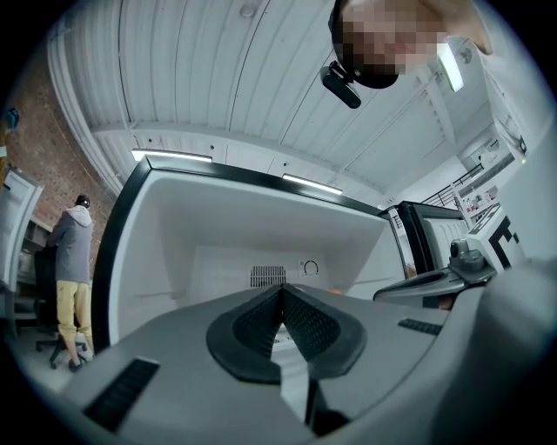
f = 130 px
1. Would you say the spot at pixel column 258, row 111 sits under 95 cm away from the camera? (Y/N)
N
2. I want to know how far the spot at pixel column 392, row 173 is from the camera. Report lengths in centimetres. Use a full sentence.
The spot at pixel column 392, row 173 has a depth from the camera of 222.6 cm.
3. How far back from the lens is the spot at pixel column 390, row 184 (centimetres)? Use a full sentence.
Seen from the camera, the spot at pixel column 390, row 184 lies at a depth of 251.1 cm.
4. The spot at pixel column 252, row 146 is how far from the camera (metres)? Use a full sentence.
The spot at pixel column 252, row 146 appears at a camera distance of 1.544 m.
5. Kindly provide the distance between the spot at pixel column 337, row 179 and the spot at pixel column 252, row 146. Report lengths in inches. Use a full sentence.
The direct distance between the spot at pixel column 337, row 179 and the spot at pixel column 252, row 146 works out to 65.6 in.
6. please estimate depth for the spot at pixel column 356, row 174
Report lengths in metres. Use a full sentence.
The depth of the spot at pixel column 356, row 174 is 2.325 m.
